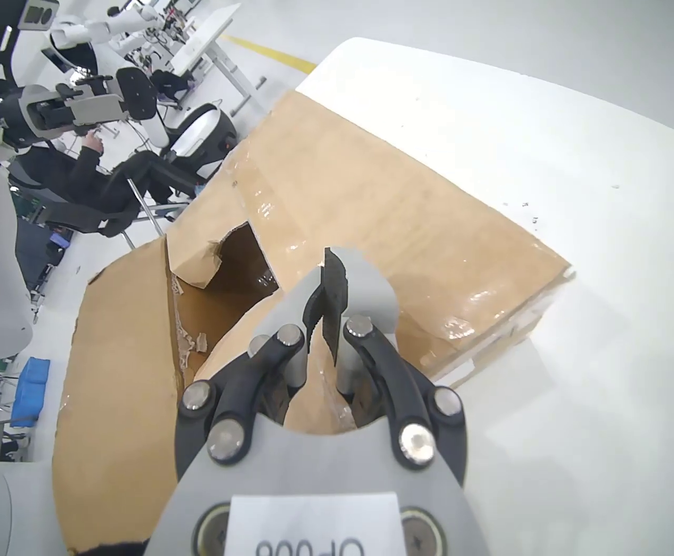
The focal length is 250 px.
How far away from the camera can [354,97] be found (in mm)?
474

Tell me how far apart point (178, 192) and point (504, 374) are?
7.439ft

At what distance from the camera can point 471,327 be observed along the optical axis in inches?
3.85

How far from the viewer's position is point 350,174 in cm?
17.1

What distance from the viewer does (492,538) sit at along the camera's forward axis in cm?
17.6

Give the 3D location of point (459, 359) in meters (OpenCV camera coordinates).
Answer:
(0.056, 0.035, 0.101)

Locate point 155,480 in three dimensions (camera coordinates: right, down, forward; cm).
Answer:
(-11.0, 13.6, 15.9)

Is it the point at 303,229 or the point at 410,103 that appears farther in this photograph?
the point at 410,103

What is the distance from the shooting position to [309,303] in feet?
0.333

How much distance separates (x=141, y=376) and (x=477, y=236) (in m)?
0.265

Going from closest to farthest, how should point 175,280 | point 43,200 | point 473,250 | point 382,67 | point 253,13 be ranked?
point 473,250
point 175,280
point 382,67
point 43,200
point 253,13

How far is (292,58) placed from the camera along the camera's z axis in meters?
2.139

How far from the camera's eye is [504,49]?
1.035 m

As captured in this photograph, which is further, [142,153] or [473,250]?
[142,153]

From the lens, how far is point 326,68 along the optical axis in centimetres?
57.7

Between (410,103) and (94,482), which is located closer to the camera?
(94,482)

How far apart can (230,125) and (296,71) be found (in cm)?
71.0

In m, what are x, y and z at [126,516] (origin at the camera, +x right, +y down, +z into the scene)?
(-0.130, 0.161, 0.153)

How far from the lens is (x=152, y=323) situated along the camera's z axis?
0.241 meters

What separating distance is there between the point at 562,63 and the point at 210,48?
195.4 cm

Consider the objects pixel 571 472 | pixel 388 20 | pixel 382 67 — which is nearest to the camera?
pixel 571 472

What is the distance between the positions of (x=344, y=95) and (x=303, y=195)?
437 mm

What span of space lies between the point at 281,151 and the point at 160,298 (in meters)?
0.191
